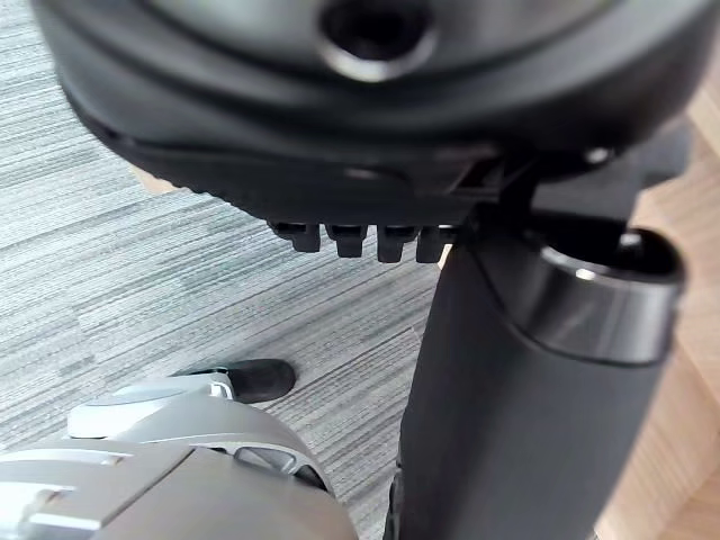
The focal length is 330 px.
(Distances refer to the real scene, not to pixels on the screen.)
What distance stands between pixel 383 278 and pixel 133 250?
0.439 m

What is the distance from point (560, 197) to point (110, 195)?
0.744 m

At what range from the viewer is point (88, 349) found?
0.521 meters

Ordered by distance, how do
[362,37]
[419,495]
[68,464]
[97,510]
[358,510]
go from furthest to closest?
1. [358,510]
2. [68,464]
3. [97,510]
4. [419,495]
5. [362,37]

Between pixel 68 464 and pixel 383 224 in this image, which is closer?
pixel 383 224

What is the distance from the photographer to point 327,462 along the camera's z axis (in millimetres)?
559

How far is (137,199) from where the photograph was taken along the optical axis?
1.948ft

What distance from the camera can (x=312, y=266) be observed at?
2.083 ft

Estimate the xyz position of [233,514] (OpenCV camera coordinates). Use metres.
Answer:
(-0.042, 0.068, 0.101)

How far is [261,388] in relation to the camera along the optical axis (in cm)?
54.3

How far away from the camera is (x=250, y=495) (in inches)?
4.48

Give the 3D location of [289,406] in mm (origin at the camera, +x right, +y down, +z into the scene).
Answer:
(-143, 200, 566)

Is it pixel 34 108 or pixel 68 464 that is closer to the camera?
pixel 68 464

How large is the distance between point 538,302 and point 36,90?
93.1 cm

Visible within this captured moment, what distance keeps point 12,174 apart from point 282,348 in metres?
0.546

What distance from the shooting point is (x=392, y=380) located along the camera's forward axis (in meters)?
0.616

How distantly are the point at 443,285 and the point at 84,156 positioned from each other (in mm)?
783

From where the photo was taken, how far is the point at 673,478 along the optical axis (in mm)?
616

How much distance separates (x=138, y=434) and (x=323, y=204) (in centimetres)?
17.4

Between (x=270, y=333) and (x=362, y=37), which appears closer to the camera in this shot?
(x=362, y=37)

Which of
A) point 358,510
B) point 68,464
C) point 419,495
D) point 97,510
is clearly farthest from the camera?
point 358,510

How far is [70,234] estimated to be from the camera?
555 mm

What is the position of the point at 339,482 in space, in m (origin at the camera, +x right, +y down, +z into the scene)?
(-0.058, 0.320, 0.555)
